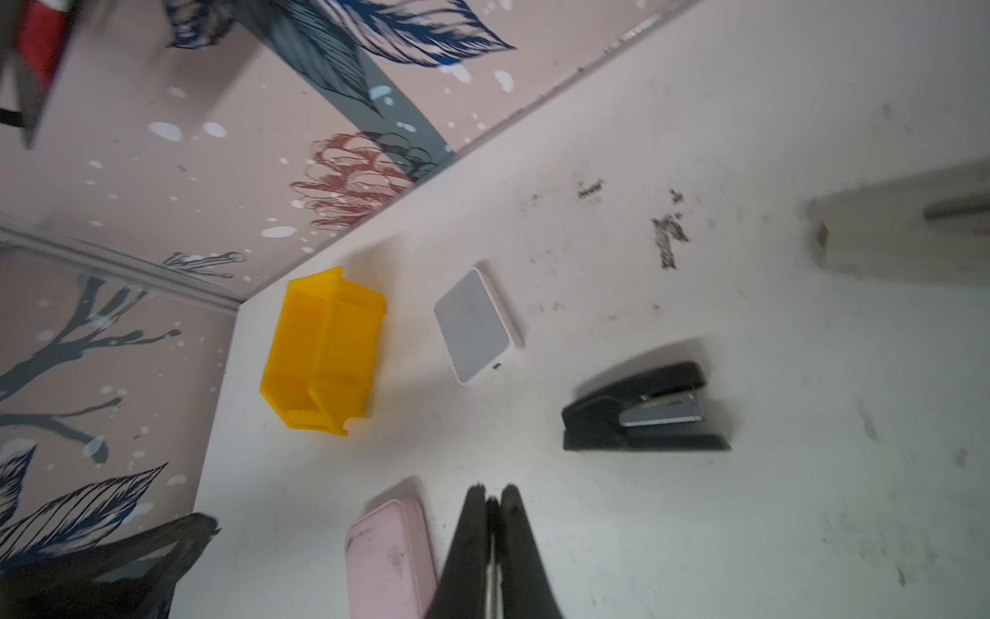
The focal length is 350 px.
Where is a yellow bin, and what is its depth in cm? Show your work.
Pixel: (325, 346)
Opposite edges: (304, 429), (345, 279)
Size in pixels = √((345 − 304)² + (429 − 279)²) = 156 px
Actual size ≈ 18.3 cm
Distance from the camera = focal length × actual size / size in pixels = 350 × 18.3 / 156 = 41.1 cm
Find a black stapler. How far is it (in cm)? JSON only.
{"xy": [641, 413], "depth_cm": 24.0}
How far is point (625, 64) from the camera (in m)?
0.365
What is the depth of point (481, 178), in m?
0.439
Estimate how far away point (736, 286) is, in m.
0.249
